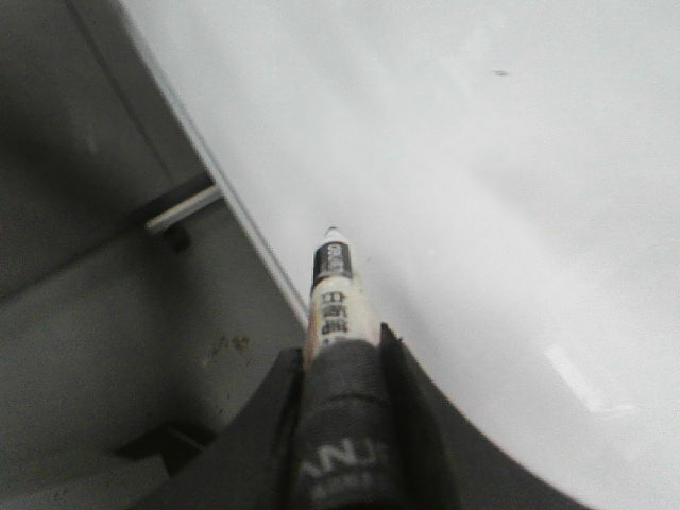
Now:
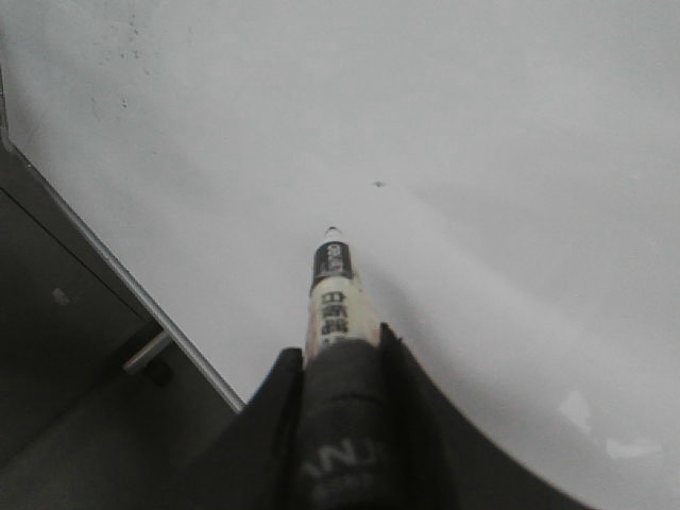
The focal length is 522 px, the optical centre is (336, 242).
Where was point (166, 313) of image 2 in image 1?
[222, 172]
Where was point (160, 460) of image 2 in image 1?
[166, 317]
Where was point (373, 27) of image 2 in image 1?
out of view
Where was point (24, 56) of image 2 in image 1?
out of view
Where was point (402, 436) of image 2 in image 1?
on the gripper
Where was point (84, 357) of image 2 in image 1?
[110, 206]
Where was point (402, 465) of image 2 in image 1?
on the gripper
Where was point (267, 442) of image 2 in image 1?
on the gripper
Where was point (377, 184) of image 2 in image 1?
[496, 74]
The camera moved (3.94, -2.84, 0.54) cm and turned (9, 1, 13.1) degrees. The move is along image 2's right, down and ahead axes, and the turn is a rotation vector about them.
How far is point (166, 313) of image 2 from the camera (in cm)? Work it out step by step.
Match in image 1: (222, 172)
Lens distortion: small
Corrected for the turn = (222, 172) rotated by (-9, -1, -13.1) degrees = (209, 282)
Disparity in x = 209 - 166 = 43 px
Pixels from centre = 209 - 336 = -127 px
Depth = (focal length * move right - pixels from centre * move ahead) / disparity = (522 * 3.94 - (-127) * 0.54) / 43 = (2056.68 - (-68.58)) / 43 = 2125.26 / 43 = 49.4 cm
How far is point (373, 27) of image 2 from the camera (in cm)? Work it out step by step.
Match in image 1: out of view, so can't triangulate
Depth: about 25.8 cm
